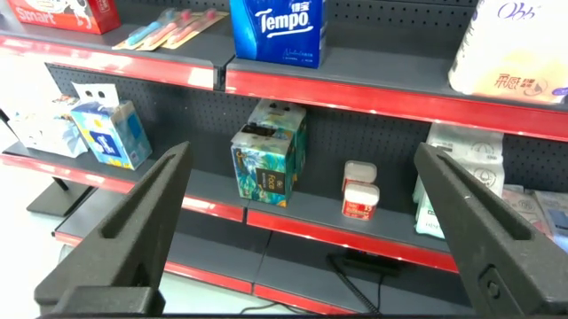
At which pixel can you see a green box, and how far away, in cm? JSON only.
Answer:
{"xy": [270, 151], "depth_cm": 64.6}

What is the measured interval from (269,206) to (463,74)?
0.51 metres

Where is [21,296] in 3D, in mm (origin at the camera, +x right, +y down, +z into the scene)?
(-930, 468, 1021)

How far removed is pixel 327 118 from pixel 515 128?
46.8 cm

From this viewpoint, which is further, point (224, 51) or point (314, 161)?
point (314, 161)

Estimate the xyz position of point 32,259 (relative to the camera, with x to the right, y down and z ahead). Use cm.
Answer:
(-97.5, 36.8, 111.2)

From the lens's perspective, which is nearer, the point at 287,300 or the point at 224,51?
the point at 224,51

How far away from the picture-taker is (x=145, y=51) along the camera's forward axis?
1.744 feet

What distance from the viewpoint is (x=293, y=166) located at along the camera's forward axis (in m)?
0.74

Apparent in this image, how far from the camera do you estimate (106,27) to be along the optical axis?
61.0 centimetres

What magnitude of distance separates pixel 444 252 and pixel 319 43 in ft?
1.78

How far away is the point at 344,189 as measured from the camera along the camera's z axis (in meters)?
0.74

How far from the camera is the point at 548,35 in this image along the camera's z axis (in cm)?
36.3

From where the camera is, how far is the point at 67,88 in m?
1.02

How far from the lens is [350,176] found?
0.75 metres

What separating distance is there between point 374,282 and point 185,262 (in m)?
0.64

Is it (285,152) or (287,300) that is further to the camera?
(287,300)

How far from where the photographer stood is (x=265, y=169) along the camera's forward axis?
26.77 inches
